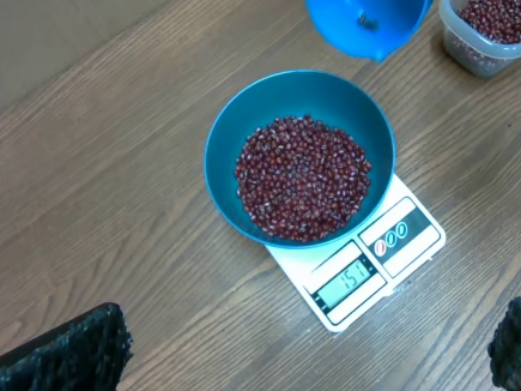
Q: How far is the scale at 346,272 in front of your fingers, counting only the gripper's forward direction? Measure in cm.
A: 24.1cm.
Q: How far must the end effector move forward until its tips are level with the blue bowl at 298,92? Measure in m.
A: 0.321m.
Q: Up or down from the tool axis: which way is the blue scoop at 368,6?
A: Up.
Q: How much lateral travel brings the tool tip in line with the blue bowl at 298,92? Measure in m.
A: 0.019m to the left.
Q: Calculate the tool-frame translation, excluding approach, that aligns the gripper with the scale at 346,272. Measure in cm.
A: 2.9cm to the right and 17.4cm down.
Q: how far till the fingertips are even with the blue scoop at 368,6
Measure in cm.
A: 22.7cm.
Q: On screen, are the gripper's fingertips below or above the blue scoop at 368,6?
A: Below.
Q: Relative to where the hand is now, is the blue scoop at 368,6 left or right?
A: Right.
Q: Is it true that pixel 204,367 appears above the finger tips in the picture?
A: No.
